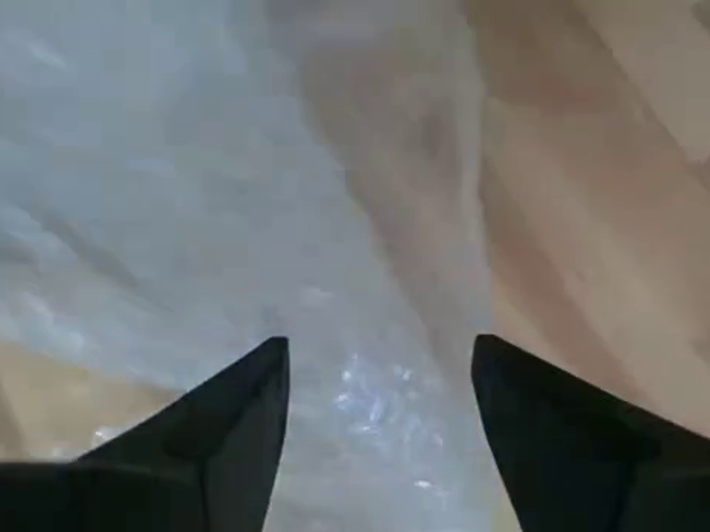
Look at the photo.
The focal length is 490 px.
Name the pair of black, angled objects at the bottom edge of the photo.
the gripper's fingers

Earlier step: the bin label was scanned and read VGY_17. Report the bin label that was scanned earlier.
VGY_17

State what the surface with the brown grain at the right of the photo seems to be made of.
It seems to be made of light-coloured wood.

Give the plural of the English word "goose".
geese

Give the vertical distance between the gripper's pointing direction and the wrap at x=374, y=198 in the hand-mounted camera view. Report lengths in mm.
Offset is 17 mm up.

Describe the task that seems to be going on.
The gripper seems to be reaching down to pick up or move a sheet of clear plastic.

